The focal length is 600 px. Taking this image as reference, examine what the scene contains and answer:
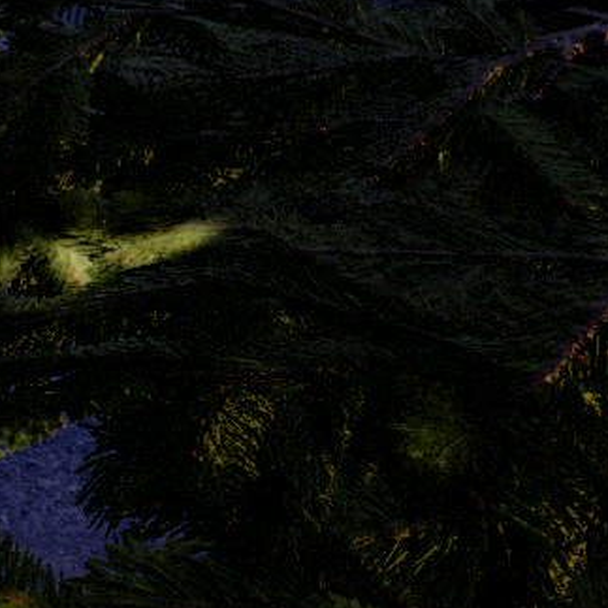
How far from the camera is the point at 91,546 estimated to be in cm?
331

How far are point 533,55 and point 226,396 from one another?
7.69ft

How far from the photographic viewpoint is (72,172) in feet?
6.11

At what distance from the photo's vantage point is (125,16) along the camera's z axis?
2.19m

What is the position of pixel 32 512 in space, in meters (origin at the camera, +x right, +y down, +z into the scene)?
(-1.61, 1.24, 3.35)

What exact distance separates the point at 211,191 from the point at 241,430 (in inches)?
40.8

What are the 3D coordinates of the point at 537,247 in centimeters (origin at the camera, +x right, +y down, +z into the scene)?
(60, -13, 163)

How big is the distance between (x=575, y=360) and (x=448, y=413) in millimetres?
441

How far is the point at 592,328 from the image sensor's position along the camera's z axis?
1.38 metres

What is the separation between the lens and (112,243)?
1.62m

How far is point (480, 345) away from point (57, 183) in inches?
50.7

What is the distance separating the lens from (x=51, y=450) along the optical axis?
3.90 meters

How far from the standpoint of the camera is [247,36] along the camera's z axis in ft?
7.17

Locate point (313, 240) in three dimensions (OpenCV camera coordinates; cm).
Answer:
(2, -14, 148)

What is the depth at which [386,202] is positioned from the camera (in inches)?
66.5

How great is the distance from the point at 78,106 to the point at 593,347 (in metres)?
1.55

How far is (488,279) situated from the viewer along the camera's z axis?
1467 mm
